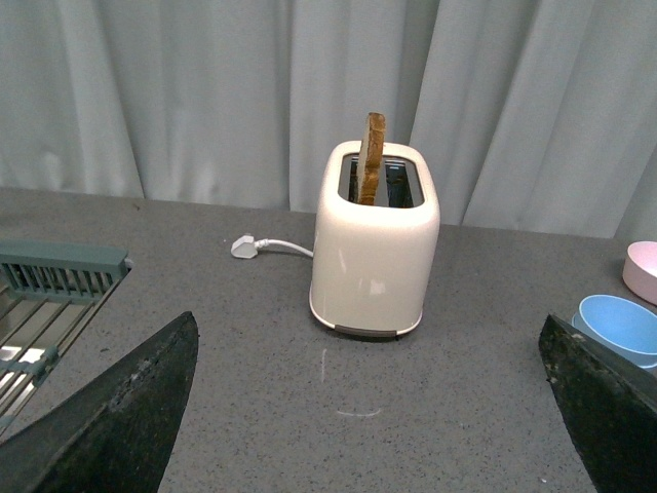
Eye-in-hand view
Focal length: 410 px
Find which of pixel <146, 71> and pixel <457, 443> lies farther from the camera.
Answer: Pixel <146, 71>.
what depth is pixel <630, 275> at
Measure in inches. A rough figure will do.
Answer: 23 in.
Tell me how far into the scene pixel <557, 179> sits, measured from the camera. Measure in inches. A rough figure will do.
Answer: 26 in.
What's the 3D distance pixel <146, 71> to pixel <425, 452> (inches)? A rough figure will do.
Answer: 26 in.
